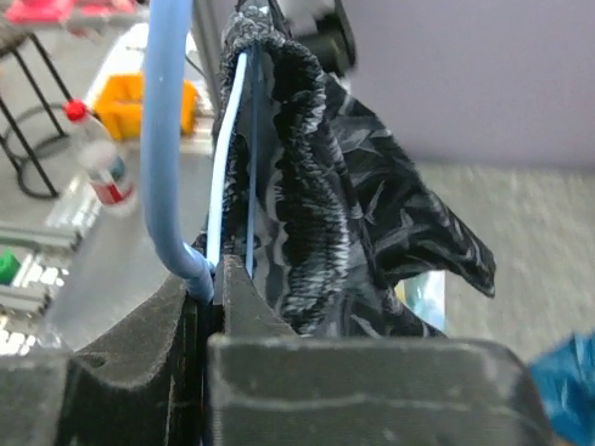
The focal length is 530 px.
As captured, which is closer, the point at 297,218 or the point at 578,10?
the point at 297,218

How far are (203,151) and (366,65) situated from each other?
0.339 meters

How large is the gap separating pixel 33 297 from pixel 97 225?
0.164m

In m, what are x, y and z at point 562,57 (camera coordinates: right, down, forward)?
(0.365, -0.230, 0.763)

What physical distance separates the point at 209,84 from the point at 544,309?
1.928 feet

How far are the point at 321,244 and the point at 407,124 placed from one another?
707 millimetres

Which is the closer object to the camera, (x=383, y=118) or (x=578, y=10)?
(x=578, y=10)

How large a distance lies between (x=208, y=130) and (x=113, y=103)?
0.198 metres

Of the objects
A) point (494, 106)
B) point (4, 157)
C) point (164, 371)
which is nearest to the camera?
point (164, 371)

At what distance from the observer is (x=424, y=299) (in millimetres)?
766

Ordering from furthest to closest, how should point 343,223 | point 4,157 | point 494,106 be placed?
point 4,157, point 494,106, point 343,223

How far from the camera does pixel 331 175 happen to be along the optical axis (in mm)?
234

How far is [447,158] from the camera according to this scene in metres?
0.932

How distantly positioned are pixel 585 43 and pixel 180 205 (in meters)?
0.643

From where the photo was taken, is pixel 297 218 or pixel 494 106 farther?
pixel 494 106

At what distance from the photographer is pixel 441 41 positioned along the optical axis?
76.7cm

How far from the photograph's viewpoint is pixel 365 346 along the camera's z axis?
0.115ft

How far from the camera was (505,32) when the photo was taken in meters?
0.742

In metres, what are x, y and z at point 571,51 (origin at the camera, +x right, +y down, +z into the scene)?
(0.371, -0.235, 0.752)

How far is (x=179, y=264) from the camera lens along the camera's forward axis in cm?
10.1

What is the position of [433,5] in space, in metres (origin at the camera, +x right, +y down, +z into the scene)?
(0.183, -0.295, 0.723)

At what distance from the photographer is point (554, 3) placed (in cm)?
70.1

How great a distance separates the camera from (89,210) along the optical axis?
0.902 meters
